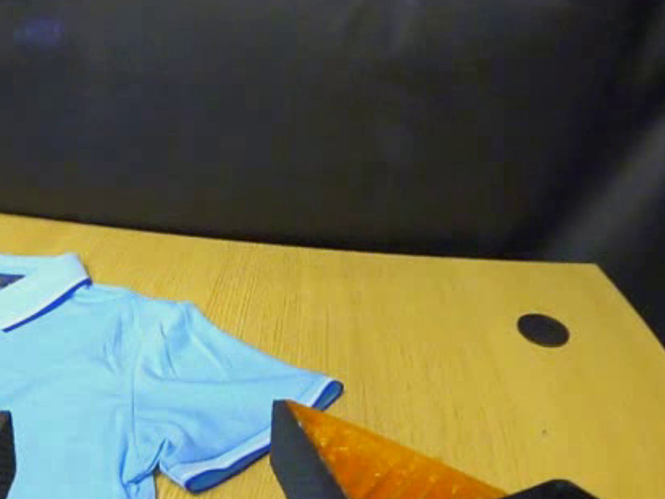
- Distance from pixel (168, 243) to pixel (147, 191)?
Options: 149 millimetres | 69 millimetres | 32 millimetres | 15 millimetres
- 69 millimetres
- Which one is closer up, pixel (168, 243) or pixel (215, 461)?
Options: pixel (215, 461) | pixel (168, 243)
- pixel (215, 461)
- Guess how far pixel (326, 12) is from the lens.
Options: 443 millimetres | 773 millimetres | 254 millimetres
- 443 millimetres
- Compute the depth of pixel (37, 152) in camera coordinates.
Options: 787 millimetres | 489 millimetres | 1268 millimetres
- 489 millimetres
- Using depth, how far is pixel (242, 157) from pixel (191, 107)?
Options: 316 millimetres | 158 millimetres | 79 millimetres
- 79 millimetres
- In this picture, how far from the camera is pixel (147, 191)?
Options: 530 millimetres | 913 millimetres
- 530 millimetres
- distance from camera to pixel (242, 157)?
Options: 2181 millimetres | 4481 millimetres | 1062 millimetres | 517 millimetres
- 517 millimetres
- Determine the distance from pixel (37, 152) to pixel (326, 12).
Options: 356 millimetres | 721 millimetres
- 356 millimetres
